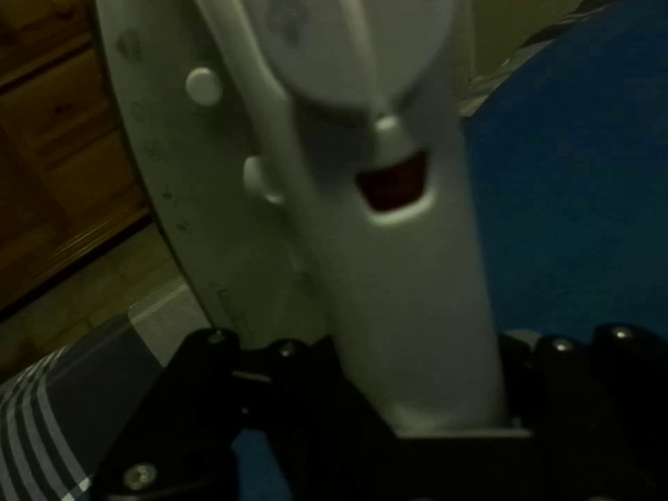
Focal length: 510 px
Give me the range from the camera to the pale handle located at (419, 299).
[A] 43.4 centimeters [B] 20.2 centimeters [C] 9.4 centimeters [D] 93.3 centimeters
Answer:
C
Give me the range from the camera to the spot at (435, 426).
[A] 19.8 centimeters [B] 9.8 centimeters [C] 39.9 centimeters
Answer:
B
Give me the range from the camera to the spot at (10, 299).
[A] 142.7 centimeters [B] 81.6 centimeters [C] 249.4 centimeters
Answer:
A
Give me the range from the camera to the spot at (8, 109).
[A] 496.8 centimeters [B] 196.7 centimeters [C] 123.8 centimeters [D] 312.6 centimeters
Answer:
C
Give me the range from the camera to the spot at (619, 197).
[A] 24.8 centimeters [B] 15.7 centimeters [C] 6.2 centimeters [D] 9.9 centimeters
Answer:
A
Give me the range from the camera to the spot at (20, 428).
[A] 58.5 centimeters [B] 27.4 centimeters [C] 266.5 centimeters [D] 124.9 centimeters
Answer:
B
